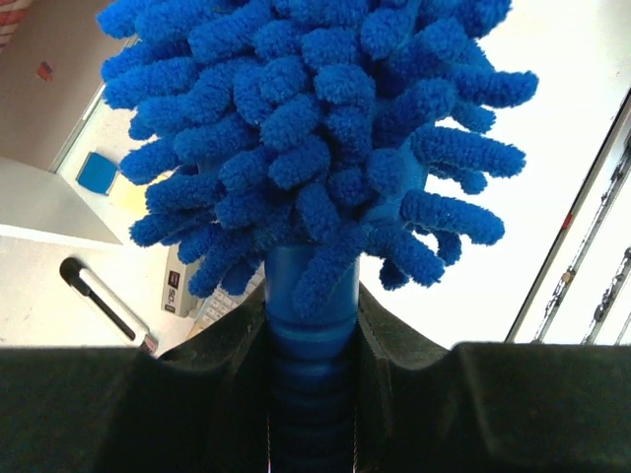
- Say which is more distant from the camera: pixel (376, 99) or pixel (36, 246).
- I'd go with pixel (36, 246).
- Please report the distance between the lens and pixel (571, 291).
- It's about 29.5 cm away.
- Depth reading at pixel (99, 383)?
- Close to 3.2 cm.
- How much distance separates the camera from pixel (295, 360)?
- Estimated at 9.4 cm.
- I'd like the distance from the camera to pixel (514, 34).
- 34.1 cm or so.
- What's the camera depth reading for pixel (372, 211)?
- Looks like 8.1 cm.
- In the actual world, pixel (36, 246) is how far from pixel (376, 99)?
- About 54.7 cm, straight-line.
